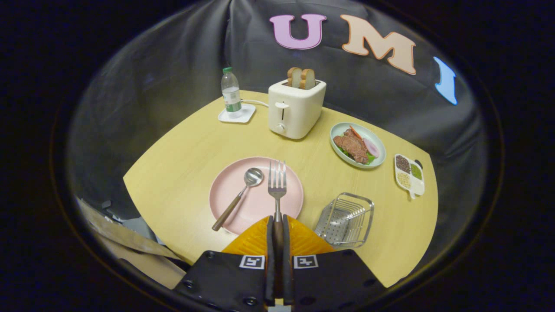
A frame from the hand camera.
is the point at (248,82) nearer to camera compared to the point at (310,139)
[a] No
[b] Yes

[a] No

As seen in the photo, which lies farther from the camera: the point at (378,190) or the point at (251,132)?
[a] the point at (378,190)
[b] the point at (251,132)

[b] the point at (251,132)

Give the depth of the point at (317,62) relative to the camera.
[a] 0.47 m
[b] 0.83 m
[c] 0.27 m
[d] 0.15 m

[a] 0.47 m

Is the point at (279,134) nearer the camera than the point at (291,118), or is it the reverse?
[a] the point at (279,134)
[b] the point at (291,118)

[b] the point at (291,118)

